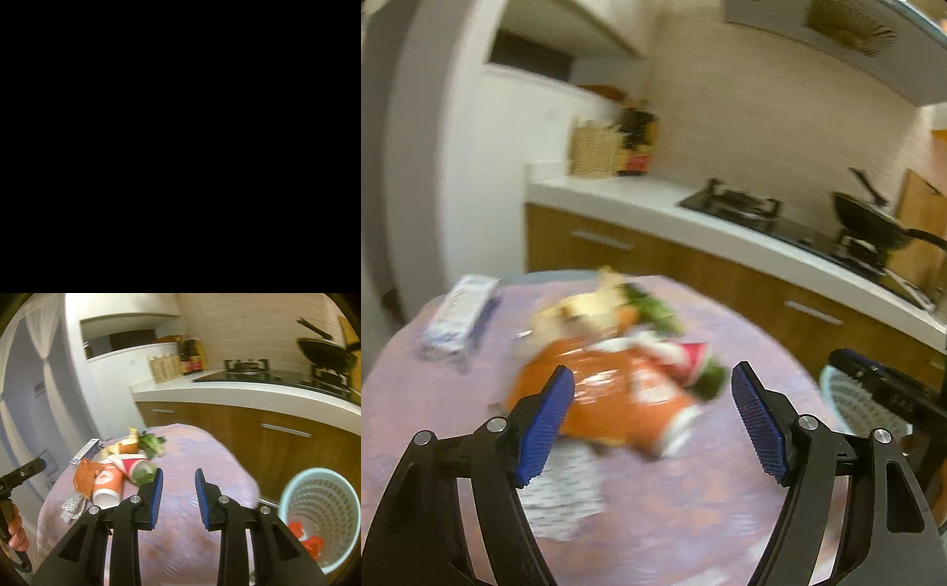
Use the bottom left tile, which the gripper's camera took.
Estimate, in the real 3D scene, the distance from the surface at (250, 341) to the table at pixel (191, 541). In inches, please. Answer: 37.7 inches
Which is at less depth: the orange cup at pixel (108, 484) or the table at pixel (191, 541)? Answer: the table
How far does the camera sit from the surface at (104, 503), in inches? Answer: 8.2 inches
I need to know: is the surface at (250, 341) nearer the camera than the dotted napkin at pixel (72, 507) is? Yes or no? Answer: no
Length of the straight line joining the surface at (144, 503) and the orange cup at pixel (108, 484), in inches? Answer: 7.1 inches
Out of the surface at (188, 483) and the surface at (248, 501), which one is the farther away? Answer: the surface at (188, 483)
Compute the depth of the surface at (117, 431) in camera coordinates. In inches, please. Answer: 26.2 inches
